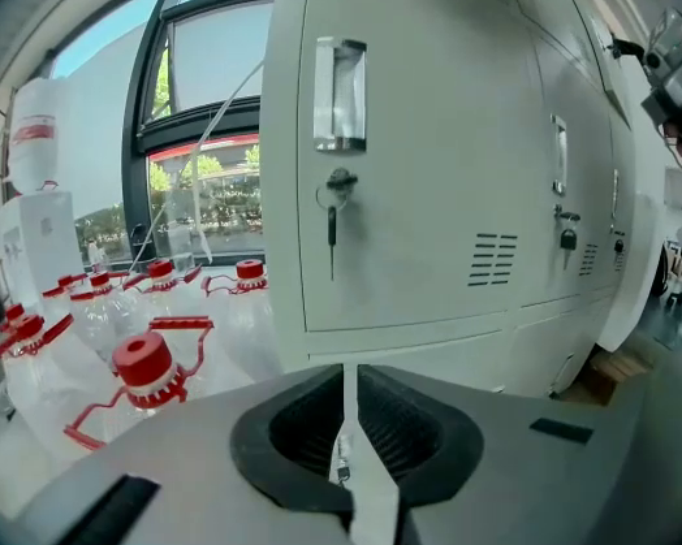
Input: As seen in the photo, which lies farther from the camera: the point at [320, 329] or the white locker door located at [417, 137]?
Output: point at [320, 329]
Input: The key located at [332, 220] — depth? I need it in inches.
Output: 6.1
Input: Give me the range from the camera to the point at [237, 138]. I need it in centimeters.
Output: 75.7
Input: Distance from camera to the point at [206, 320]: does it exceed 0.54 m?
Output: no
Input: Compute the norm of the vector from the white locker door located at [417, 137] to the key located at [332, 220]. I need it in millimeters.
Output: 110
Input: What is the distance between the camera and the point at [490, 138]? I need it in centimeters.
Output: 14.9
